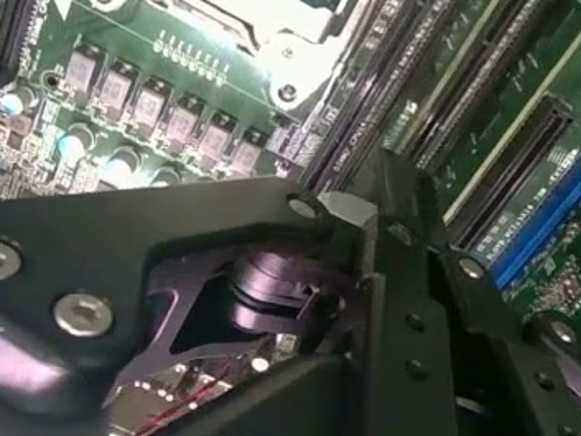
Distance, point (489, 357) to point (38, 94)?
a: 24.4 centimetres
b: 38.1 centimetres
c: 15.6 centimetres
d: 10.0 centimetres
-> c
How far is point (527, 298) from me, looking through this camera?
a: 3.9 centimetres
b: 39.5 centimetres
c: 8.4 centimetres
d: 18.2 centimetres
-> d
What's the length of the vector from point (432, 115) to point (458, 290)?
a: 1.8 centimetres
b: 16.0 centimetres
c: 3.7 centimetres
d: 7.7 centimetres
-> d
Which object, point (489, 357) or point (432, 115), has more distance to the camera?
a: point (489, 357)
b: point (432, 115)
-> b
